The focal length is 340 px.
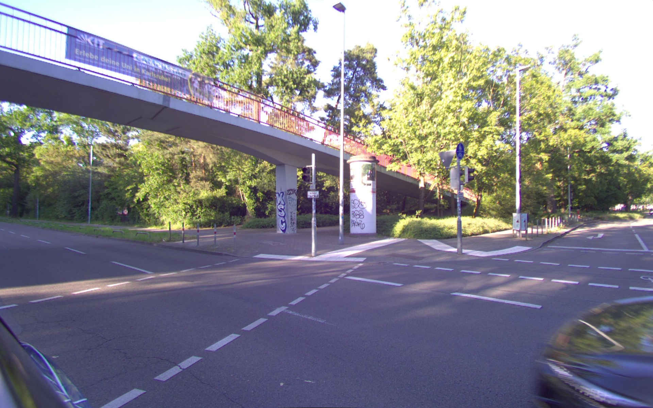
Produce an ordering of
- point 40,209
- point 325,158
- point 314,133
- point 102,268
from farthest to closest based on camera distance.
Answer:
point 40,209
point 325,158
point 314,133
point 102,268

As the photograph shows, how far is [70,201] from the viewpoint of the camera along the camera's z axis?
40220 millimetres

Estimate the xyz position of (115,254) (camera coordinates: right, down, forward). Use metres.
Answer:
(-7.71, 1.87, 12.69)

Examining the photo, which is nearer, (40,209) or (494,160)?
(494,160)

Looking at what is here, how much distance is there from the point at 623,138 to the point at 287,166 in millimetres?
42085

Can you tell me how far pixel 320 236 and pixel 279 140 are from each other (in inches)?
210

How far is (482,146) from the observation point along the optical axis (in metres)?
17.9

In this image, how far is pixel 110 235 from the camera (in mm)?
20893

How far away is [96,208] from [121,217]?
5.46 metres

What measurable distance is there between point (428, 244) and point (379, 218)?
5.24 m

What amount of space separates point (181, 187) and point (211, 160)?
3650 millimetres

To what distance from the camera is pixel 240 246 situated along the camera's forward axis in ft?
47.0

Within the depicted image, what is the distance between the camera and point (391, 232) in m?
17.9

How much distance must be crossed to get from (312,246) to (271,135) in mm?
5706

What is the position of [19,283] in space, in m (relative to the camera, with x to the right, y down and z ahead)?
(-6.22, 1.62, 6.99)

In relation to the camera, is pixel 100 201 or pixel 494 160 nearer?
pixel 494 160

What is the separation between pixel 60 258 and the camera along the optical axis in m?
11.2

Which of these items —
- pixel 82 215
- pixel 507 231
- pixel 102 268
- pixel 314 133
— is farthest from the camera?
pixel 82 215

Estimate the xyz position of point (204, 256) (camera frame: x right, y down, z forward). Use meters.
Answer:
(-4.36, 1.93, 12.64)

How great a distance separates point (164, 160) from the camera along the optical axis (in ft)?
91.9

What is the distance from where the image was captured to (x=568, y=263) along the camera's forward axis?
33.2ft

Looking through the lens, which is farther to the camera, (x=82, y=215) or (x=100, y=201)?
(x=82, y=215)

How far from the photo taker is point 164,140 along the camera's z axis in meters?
27.2
